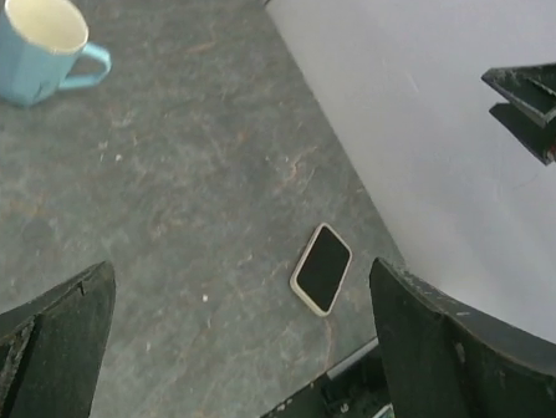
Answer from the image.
### Depth reading at the surface at (x=55, y=377), in millimeters? Format: JSON
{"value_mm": 98}

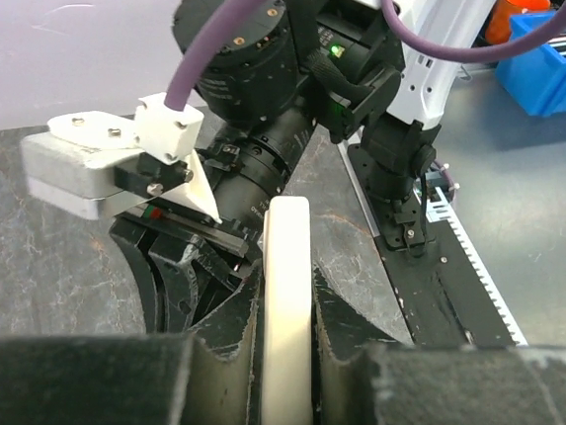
### Depth reading at the surface at (x=108, y=267), in millimeters? Format: JSON
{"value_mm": 501}

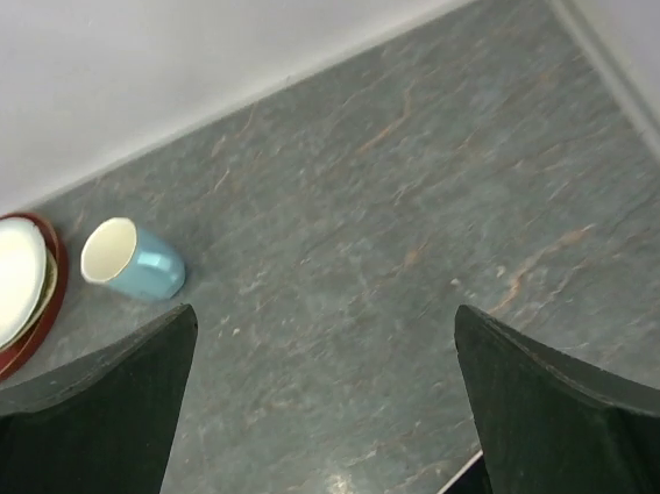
### Depth reading at the surface at (x=77, y=126), in millimeters? Format: JSON
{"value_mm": 708}

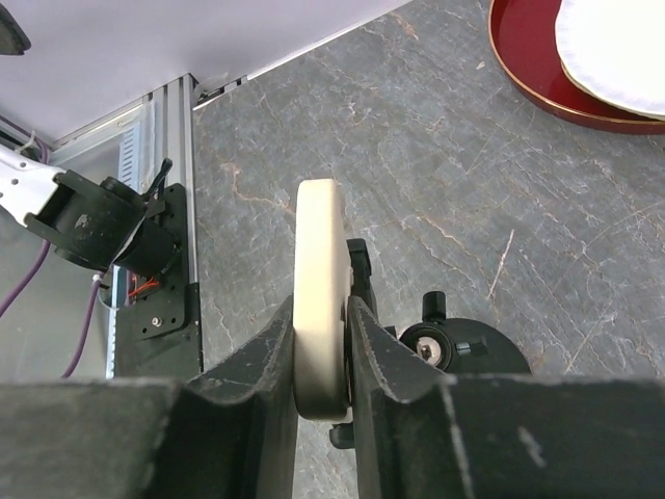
### Depth reading at the surface at (x=58, y=343), in millimeters? Format: JSON
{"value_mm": 513}

